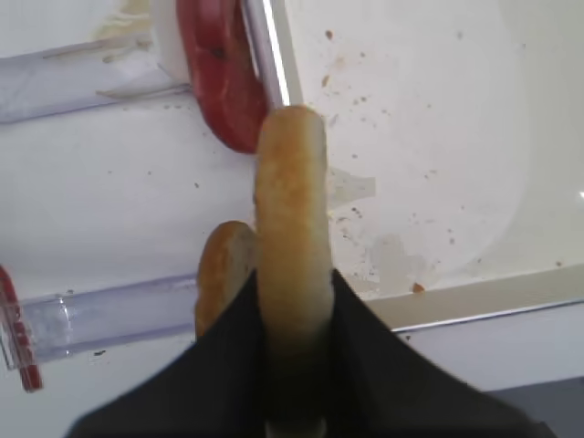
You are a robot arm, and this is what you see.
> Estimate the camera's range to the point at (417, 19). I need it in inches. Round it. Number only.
9
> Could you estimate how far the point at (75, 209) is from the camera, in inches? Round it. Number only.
10
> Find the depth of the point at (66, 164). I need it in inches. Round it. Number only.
10
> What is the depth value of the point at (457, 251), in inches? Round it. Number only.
10
